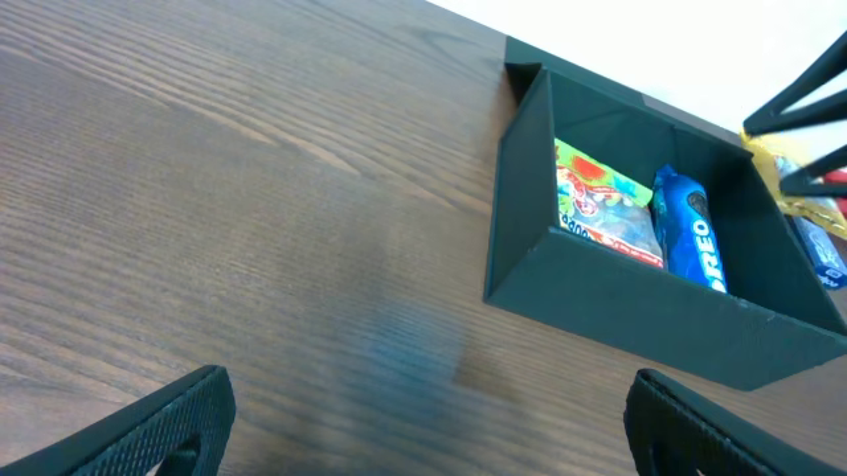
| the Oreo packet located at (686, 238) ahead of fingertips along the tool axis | 21.6 cm |
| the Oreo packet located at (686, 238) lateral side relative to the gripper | right |
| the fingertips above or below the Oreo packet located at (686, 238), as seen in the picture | below |
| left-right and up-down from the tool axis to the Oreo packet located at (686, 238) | 19.4 cm to the right and 6.8 cm down |
